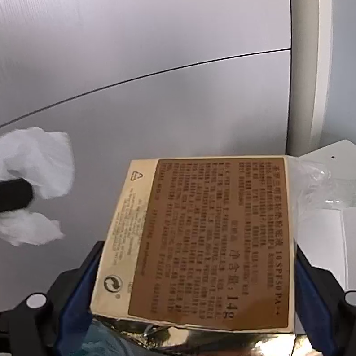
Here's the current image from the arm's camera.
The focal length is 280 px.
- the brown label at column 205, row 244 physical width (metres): 0.059
